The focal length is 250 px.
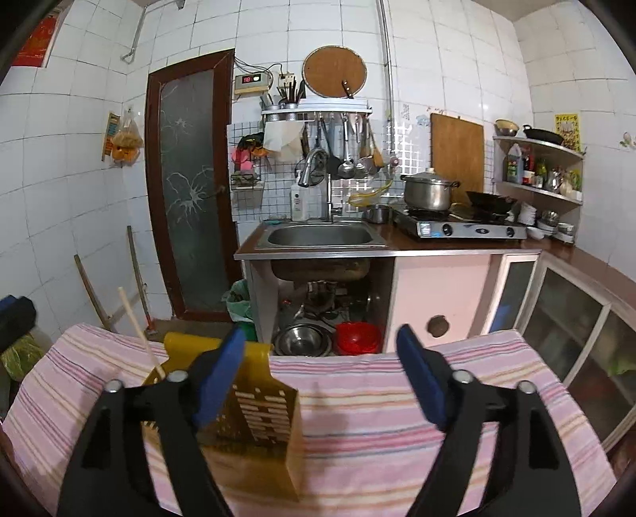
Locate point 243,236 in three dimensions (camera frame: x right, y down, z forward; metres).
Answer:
(-0.462, -0.154, 1.456)

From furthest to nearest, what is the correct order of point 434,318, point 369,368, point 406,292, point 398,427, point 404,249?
1. point 434,318
2. point 406,292
3. point 404,249
4. point 369,368
5. point 398,427

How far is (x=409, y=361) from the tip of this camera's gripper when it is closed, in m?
0.052

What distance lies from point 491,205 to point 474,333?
711mm

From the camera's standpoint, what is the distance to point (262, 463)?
0.122m

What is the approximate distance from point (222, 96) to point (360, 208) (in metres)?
1.089

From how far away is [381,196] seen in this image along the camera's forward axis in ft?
4.441

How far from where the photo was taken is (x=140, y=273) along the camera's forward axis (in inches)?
59.80

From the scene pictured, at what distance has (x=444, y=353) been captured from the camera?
36.2 centimetres

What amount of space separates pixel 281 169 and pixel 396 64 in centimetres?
99.2

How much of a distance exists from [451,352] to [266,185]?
126.7cm

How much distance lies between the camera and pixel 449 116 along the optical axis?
118.9 cm

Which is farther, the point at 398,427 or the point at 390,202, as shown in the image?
the point at 390,202

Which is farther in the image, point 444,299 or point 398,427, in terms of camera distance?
point 444,299

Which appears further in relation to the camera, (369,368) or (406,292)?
(406,292)

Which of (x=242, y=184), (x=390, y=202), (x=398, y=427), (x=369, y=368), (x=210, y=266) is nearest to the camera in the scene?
(x=398, y=427)

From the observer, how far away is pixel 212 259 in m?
1.532

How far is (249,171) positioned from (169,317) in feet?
4.358

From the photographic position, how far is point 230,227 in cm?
144.3

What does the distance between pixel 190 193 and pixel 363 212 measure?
1.085 meters

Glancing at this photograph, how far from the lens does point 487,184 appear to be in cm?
136.3

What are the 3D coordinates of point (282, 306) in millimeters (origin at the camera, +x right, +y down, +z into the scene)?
(-212, 264, 1399)

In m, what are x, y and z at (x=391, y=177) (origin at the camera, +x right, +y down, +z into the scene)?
(0.417, -0.480, 1.312)

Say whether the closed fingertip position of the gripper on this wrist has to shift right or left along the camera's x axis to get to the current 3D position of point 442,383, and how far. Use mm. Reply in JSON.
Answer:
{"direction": "right", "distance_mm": 41}

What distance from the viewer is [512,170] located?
45.96 inches

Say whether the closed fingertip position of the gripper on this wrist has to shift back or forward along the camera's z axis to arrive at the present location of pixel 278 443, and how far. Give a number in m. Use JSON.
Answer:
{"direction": "forward", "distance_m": 0.101}

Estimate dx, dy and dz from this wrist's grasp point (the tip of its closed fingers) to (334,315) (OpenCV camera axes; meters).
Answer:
(0.086, 0.267, 1.222)
